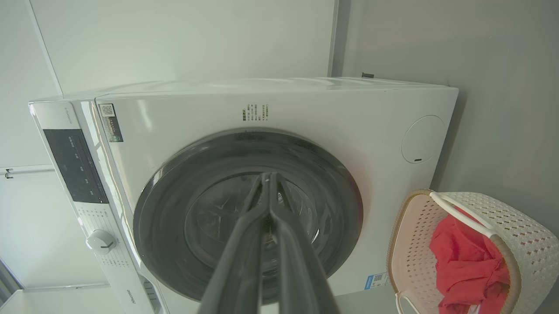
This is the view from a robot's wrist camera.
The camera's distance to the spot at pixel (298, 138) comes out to 0.408m.
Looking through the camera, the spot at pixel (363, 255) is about 0.590m away.
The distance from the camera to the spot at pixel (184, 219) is 0.464m.
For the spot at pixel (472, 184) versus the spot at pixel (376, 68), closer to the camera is the spot at pixel (472, 184).
